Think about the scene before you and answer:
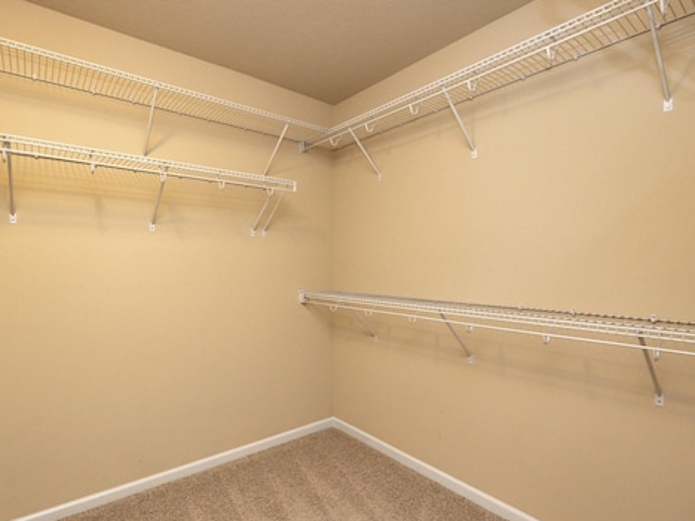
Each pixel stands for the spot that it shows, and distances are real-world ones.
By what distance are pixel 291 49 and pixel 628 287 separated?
1.81 metres

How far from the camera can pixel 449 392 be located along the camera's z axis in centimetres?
198

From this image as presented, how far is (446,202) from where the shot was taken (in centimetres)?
202

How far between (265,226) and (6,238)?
1.23 meters

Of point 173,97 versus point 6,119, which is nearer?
point 6,119

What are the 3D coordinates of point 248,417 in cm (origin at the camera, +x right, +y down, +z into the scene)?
(-59, 93, 218)

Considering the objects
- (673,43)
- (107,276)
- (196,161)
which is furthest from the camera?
(196,161)

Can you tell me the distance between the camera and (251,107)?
2126mm

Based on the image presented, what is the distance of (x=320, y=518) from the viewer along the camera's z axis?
166 cm

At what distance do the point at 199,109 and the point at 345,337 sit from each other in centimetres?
162

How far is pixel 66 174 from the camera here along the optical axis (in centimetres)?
159

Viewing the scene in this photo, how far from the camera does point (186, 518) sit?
5.29 ft

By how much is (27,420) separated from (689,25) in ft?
9.31

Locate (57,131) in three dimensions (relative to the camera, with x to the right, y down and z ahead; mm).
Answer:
(-1286, -569, 1576)

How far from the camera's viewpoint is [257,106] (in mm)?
2262

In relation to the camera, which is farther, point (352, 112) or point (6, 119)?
point (352, 112)

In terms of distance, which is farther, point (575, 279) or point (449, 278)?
point (449, 278)

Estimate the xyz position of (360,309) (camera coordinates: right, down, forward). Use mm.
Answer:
(57, 286, 2224)

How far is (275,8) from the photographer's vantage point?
5.44ft

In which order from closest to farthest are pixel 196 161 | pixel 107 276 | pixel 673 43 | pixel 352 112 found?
pixel 673 43, pixel 107 276, pixel 196 161, pixel 352 112

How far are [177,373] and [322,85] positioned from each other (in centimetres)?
188

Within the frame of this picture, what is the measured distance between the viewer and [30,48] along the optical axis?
4.17 ft

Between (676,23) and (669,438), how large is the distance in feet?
4.50
